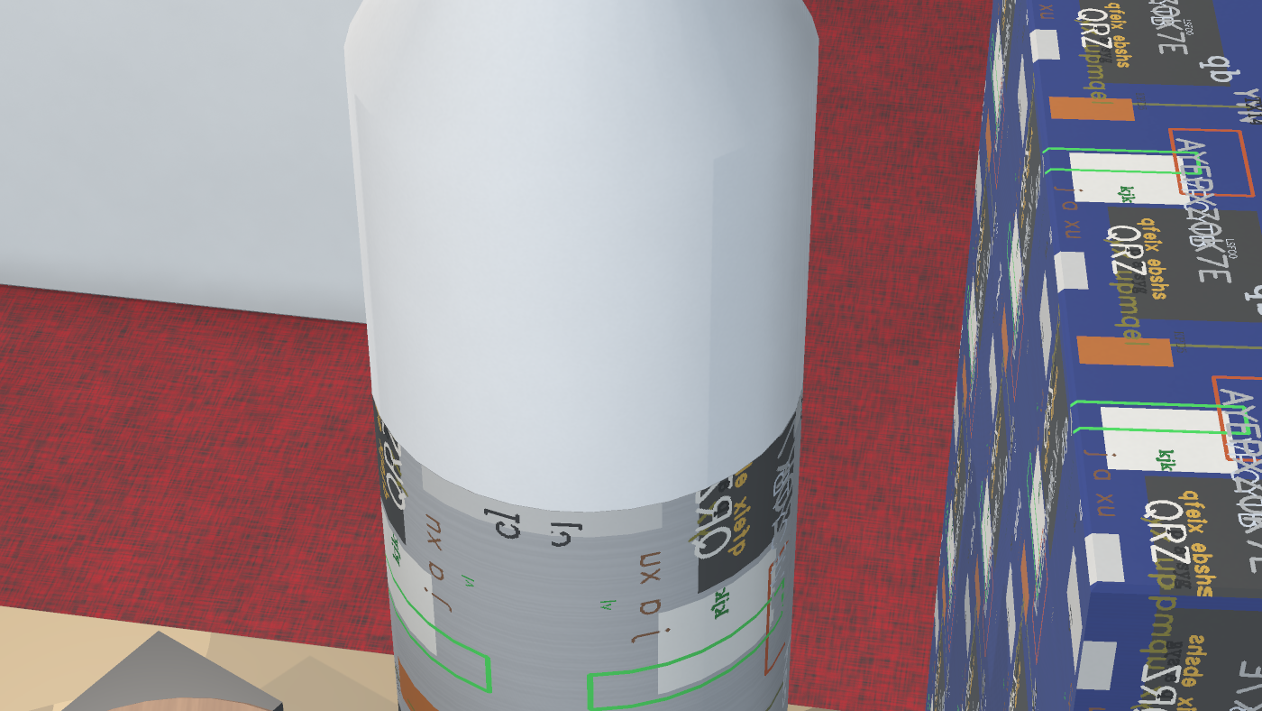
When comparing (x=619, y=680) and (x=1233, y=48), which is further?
(x=619, y=680)

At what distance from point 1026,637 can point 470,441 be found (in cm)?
14.6

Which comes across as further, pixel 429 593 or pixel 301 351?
pixel 301 351

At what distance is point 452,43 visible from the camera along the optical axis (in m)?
0.47

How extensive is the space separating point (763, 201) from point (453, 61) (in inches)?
2.45

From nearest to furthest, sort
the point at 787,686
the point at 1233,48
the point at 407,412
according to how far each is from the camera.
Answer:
1. the point at 1233,48
2. the point at 407,412
3. the point at 787,686

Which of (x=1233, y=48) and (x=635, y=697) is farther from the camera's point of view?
(x=635, y=697)

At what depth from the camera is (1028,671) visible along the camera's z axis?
0.39 m

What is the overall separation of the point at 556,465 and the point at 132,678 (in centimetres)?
17.7

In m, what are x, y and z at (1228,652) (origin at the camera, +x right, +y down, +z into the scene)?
(0.073, 0.036, 0.329)

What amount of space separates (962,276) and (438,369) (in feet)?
4.45

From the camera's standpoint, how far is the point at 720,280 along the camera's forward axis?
48.8 cm

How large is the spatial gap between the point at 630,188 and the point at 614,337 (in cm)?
3.3

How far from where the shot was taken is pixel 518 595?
53.0 centimetres

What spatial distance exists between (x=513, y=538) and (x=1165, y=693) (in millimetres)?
206

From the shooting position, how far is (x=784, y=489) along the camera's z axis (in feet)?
1.78

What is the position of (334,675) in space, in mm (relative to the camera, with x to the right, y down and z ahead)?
(-76, 83, 693)

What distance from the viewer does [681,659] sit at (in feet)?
1.78

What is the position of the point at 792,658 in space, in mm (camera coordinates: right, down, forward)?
(94, 175, 1552)

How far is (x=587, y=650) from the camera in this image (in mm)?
536

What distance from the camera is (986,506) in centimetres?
46.9

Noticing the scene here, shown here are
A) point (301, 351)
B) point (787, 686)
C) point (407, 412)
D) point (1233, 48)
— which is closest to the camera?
point (1233, 48)

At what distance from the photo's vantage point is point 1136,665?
0.33 metres
